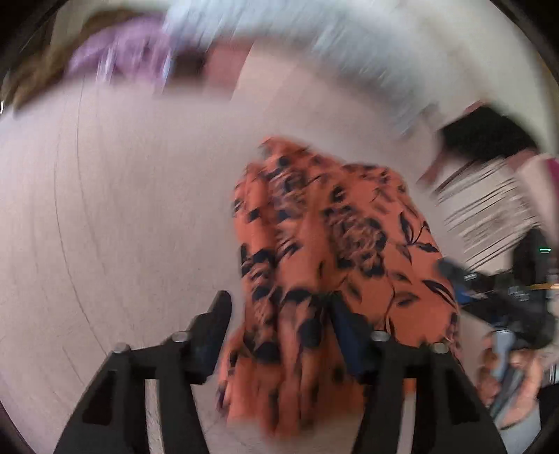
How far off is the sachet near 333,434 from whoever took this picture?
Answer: Sachet not found.
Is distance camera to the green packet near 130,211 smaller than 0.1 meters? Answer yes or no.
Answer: No green packet visible.
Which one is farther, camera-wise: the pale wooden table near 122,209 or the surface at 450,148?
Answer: The surface at 450,148.
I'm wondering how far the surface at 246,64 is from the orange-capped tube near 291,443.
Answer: Not in the image.
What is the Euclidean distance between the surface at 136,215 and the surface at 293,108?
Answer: 0.390 meters.
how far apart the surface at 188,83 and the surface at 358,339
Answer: 0.535 meters.
